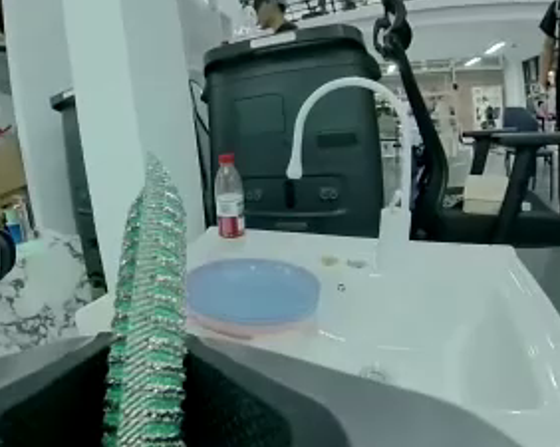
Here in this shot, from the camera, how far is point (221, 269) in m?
0.65

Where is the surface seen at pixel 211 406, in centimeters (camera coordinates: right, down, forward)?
(-1.5, 5.1, 7.8)

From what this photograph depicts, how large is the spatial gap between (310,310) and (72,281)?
695 millimetres

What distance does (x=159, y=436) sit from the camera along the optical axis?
0.07m

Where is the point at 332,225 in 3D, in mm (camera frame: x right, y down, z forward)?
(163, 7, 1000)

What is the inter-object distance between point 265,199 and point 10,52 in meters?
1.44

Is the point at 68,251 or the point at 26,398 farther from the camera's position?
the point at 68,251

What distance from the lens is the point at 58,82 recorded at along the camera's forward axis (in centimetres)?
113.7

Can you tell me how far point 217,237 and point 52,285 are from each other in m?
0.50

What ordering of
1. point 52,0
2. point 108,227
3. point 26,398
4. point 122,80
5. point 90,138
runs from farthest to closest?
1. point 52,0
2. point 108,227
3. point 90,138
4. point 122,80
5. point 26,398

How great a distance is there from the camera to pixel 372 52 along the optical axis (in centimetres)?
94.8

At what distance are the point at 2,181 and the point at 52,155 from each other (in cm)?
30.7

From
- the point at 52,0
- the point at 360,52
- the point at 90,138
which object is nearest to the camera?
the point at 90,138

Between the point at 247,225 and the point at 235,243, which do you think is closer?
the point at 235,243

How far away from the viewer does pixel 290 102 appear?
90.6cm

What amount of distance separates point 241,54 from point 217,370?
94.4 centimetres

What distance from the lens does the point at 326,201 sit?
982 mm

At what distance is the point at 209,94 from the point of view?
0.95m

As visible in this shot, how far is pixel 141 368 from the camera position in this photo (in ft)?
0.22

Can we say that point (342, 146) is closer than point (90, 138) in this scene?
No

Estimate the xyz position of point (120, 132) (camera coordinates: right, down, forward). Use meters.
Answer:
(-0.351, -0.210, 0.593)

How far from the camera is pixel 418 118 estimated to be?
3.230 ft

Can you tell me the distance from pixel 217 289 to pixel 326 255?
0.815 ft
